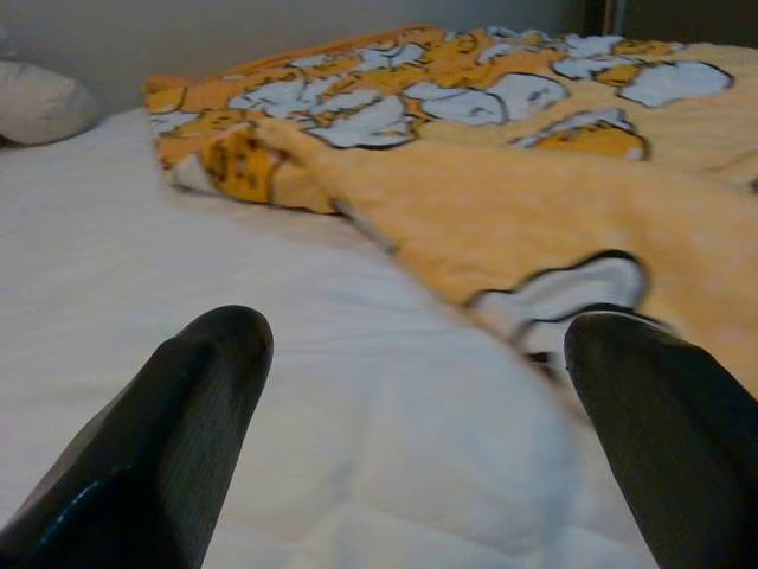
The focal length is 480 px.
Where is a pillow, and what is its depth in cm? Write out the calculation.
Pixel: (45, 107)
Opposite edges: (49, 71), (49, 141)
Size in pixels = 141 - 71 = 70 px
Real size ≈ 13.7 cm
Depth = focal length × real size / size in pixels = 480 × 13.7 / 70 = 93.9 cm
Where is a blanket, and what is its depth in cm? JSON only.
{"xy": [553, 178], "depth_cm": 34.9}
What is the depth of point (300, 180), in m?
0.465
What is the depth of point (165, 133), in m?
0.790
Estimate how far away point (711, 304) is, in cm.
26.9
